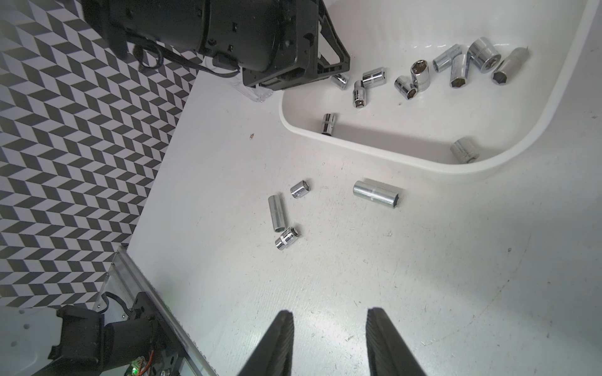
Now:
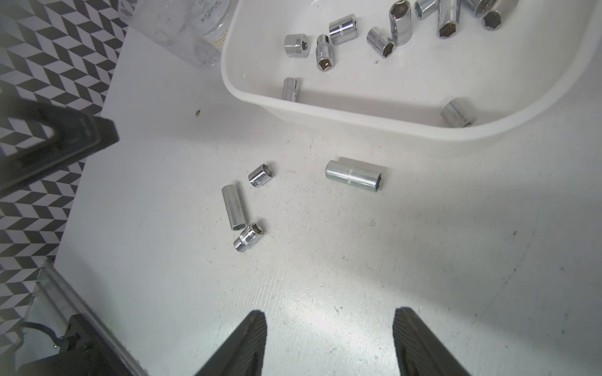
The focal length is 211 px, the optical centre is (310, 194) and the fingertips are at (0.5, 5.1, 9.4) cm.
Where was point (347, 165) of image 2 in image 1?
[370, 186]
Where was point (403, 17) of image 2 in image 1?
[422, 72]
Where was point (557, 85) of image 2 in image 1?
[530, 133]
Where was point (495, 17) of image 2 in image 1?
[501, 74]
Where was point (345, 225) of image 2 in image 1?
[366, 234]
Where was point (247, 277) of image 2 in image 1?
[283, 271]
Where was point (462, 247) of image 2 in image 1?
[464, 258]
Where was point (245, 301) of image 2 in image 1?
[280, 291]
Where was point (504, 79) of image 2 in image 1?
[505, 124]
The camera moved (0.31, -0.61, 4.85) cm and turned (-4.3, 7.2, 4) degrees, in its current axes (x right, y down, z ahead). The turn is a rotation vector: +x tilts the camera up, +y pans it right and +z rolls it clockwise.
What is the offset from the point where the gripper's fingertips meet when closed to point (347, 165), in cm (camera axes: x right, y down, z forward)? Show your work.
In image 1: (370, 186)
Lens distortion: small
Corrected for the turn = (370, 186) rotated by (4.3, -7.2, -4) degrees = (341, 167)
Disparity in x = 341 - 347 = -6 px, too small to triangulate
Estimated depth ≈ 18.1 cm
Right of the camera ≈ 3.1 cm
Down from the camera ≈ -2.3 cm
Offset = (right, down, depth) - fingertips = (3.1, -2.3, 18.1) - (0.5, 5.1, 9.4) = (2.6, -7.4, 8.7) cm
Is that point where the fingertips would close? no
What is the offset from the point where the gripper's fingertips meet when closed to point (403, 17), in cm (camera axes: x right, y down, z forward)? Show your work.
In image 1: (422, 72)
Lens distortion: small
Corrected for the turn = (422, 72) rotated by (4.3, -7.2, -4) degrees = (385, 51)
Disparity in y = 51 - 17 = 34 px
Pixels from centre = 51 - 194 = -143 px
Depth = (focal length * move down - pixels from centre * move ahead) / disparity = (211 * (-0.61) - (-143) * 4.85) / 34 = (-128.71 - (-693.55)) / 34 = 564.84 / 34 = 16.6 cm
Right of the camera ≈ 7.3 cm
Down from the camera ≈ -13.1 cm
Offset = (right, down, depth) - fingertips = (7.3, -13.1, 16.6) - (0.5, 5.1, 9.4) = (6.8, -18.2, 7.2) cm
Is that point where the fingertips would close? no
